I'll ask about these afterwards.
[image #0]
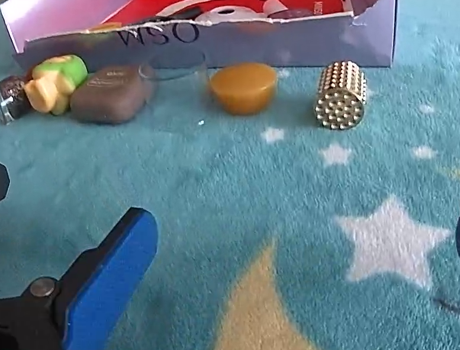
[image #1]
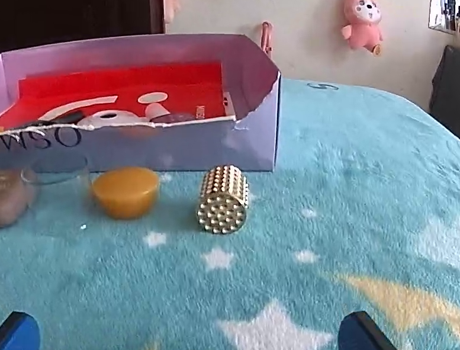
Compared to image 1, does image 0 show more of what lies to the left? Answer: yes
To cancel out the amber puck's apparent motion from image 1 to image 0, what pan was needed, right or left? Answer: right
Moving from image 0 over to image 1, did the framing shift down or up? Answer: up
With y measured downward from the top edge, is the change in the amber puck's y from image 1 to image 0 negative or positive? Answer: negative
